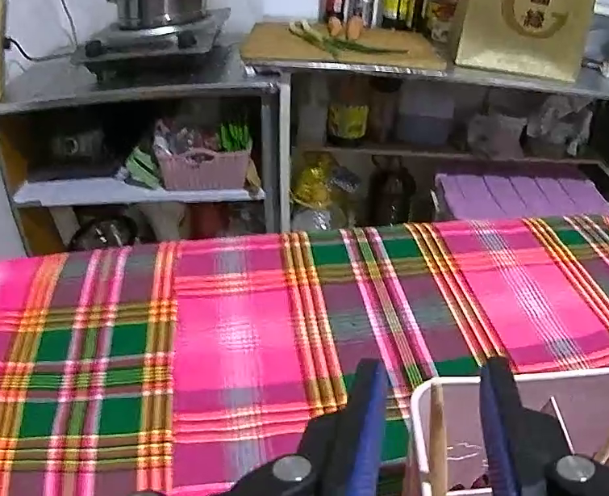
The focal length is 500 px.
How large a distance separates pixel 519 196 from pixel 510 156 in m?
0.15

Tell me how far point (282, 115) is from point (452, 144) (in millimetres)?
611

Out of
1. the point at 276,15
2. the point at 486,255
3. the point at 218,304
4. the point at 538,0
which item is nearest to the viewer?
the point at 218,304

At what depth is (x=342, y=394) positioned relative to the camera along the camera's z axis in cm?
36.8

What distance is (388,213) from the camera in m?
1.57

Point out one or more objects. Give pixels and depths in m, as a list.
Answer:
- pink slotted utensil holder [606,390]: 0.208 m
- gold box [531,8]: 0.891 m
- wooden chopstick [438,465]: 0.163 m

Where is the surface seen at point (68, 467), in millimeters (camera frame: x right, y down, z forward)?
(-183, 155, 311)

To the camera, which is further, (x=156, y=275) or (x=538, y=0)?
(x=538, y=0)

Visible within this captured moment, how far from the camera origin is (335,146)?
4.624 ft

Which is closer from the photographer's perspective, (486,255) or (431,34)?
(486,255)

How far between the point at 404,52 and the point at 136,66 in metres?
0.59

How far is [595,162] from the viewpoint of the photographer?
1.38m

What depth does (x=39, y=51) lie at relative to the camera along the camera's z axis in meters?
1.17

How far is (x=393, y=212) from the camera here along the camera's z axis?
1.56 meters

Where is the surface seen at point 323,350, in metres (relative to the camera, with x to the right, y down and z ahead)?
(0.014, 0.084, 0.404)

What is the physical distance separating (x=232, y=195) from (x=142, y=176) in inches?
9.22

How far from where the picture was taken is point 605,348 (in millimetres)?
385

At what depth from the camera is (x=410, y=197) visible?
5.087 ft
